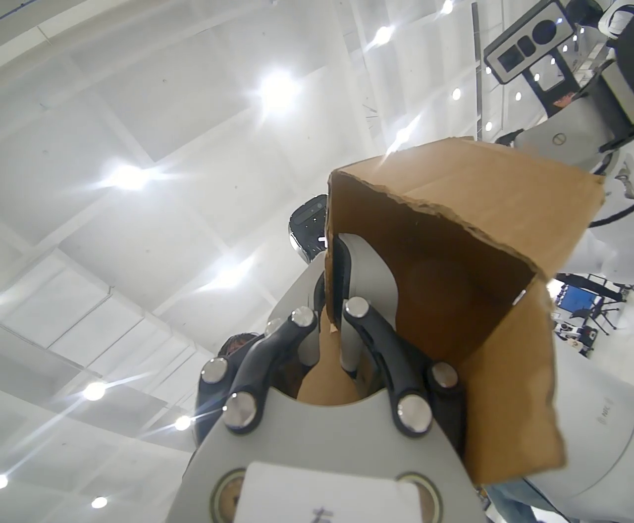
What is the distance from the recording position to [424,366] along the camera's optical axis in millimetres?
71

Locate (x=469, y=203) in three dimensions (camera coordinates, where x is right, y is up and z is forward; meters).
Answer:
(0.049, 0.016, 0.079)

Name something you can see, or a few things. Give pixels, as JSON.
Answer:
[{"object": "brown corrugated cardboard carton", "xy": [445, 237]}]

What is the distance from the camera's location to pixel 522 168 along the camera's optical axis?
3.83 inches

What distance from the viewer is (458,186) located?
0.088 metres

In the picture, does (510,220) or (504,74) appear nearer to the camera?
(510,220)

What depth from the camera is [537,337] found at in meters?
0.062

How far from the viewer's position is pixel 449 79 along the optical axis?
3.549 m

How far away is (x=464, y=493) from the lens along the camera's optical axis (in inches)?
1.69

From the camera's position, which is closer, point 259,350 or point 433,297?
point 259,350

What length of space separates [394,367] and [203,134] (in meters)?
2.905

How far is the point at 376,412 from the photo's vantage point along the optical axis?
56 millimetres

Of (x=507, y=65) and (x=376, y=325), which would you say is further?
(x=507, y=65)

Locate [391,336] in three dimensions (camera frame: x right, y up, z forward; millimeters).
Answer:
(21, -27, 75)

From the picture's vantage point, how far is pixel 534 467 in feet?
0.162

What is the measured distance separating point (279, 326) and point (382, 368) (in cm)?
3.7

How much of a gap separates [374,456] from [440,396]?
2.4 centimetres

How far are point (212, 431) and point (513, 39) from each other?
324mm
